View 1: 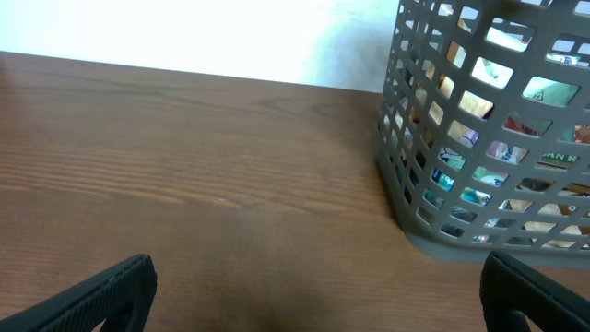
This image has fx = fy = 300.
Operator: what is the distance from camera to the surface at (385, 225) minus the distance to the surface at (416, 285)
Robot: roughly 5.6 cm
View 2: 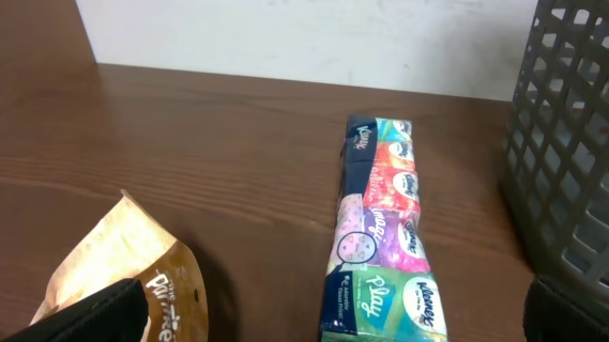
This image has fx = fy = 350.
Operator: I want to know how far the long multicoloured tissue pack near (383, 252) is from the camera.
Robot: roughly 23.0 cm
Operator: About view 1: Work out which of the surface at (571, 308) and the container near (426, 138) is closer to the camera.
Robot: the surface at (571, 308)
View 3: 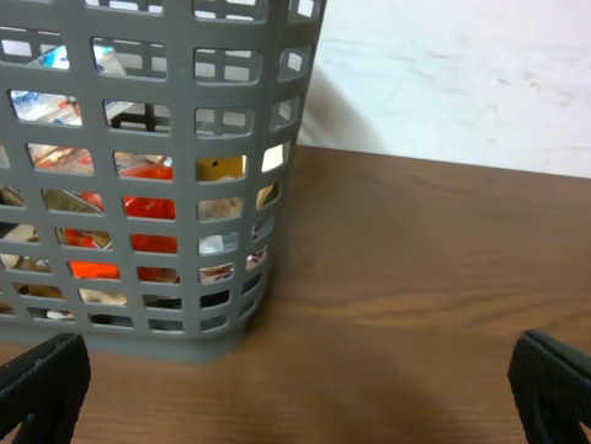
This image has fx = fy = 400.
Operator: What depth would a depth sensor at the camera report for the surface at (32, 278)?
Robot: roughly 22.1 cm
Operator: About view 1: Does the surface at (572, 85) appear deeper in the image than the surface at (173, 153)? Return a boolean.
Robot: false
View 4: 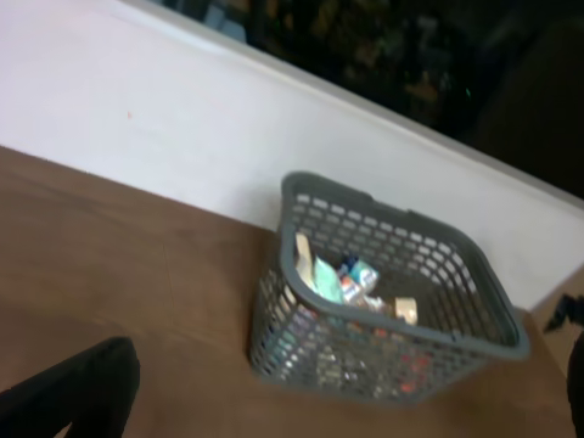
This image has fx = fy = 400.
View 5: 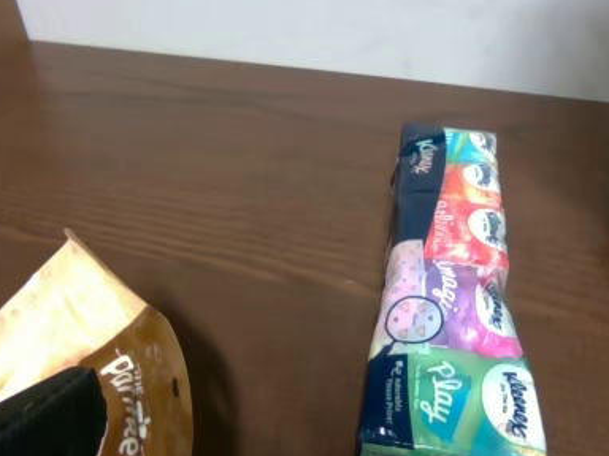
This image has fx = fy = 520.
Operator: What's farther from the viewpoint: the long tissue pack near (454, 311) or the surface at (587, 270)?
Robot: the surface at (587, 270)
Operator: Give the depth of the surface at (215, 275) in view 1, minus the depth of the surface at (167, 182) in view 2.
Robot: -12.9 cm
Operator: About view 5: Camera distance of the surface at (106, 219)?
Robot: roughly 39.9 cm
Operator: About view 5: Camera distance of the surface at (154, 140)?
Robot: roughly 49.2 cm
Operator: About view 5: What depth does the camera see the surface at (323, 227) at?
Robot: roughly 38.7 cm
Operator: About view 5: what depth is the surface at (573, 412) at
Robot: roughly 26.1 cm
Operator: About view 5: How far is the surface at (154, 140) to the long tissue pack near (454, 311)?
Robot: roughly 35.3 cm
